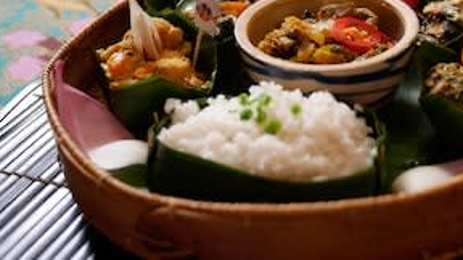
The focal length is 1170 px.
Do you think the spot at pixel <340, 2> or the spot at pixel <444, 109> is closer to the camera? Use a full sentence.
Depth-wise, of the spot at pixel <340, 2> and the spot at pixel <444, 109>, the nearer is the spot at pixel <444, 109>.

Estimate, in the real 3D scene, the distance from the spot at pixel <278, 103> to the ceramic bowl at pixel <330, 76>. In centimeters, please. Roughly is fine. Use a full sentence.
Measured point to point, the spot at pixel <278, 103> and the ceramic bowl at pixel <330, 76> are 4 cm apart.

Using depth, how far is the spot at pixel <444, 109> from the spot at pixel <256, 191> in centimeters? Roughly is fine. Use a full sentence.
Between the spot at pixel <444, 109> and the spot at pixel <256, 191>, the distance is 12 cm.

What's the range from the camera to the ceramic bowl at pixel <330, 76> in centimeters? Roughly is fine. Use a full sentence.
From the viewpoint of this photo, the ceramic bowl at pixel <330, 76> is 65 cm away.

What distance is the spot at pixel <256, 191> from the camera at in centimeters? Roughly is fine. Use a full sentence.
Seen from the camera, the spot at pixel <256, 191> lies at a depth of 60 cm.

Say whether the spot at pixel <278, 103> is located less than 41 cm from the camera that shot this. Yes or no?
no

